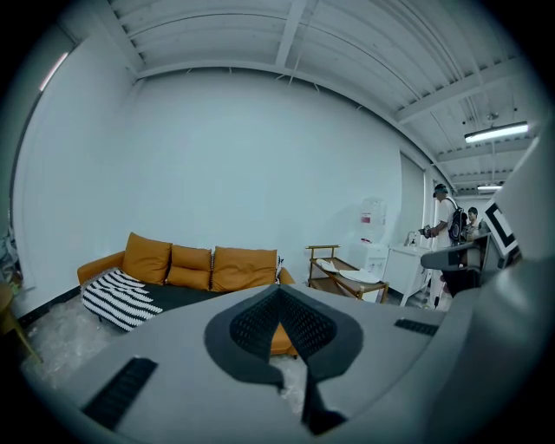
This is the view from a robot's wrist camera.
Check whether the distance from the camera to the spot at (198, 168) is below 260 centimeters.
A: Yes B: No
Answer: A: Yes
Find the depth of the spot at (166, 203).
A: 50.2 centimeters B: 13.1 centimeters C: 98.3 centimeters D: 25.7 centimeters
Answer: C: 98.3 centimeters
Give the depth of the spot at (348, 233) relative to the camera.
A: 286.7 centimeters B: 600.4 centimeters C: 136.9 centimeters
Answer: C: 136.9 centimeters
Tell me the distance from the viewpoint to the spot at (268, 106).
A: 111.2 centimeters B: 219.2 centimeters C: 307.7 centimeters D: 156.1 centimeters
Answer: A: 111.2 centimeters
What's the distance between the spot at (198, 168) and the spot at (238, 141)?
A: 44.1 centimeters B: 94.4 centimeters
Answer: A: 44.1 centimeters
